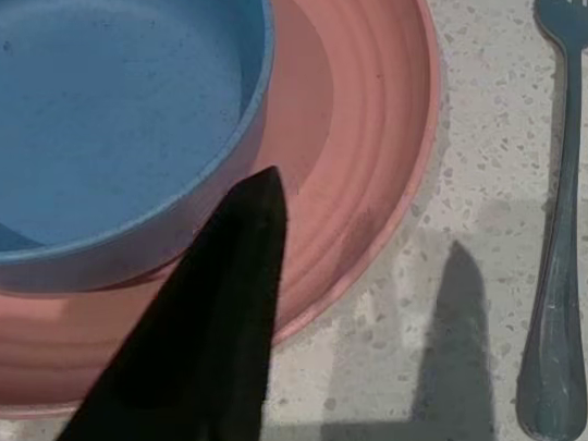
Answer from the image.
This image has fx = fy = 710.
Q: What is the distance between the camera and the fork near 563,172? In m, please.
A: It's roughly 0.227 meters from the lens.
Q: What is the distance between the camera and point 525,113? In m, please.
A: It's roughly 0.239 meters from the lens.
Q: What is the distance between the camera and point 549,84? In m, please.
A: It's roughly 0.244 meters from the lens.
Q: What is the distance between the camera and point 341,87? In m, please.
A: It's roughly 0.229 meters from the lens.
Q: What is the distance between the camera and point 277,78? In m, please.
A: It's roughly 0.238 meters from the lens.
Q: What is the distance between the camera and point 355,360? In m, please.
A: It's roughly 0.208 meters from the lens.
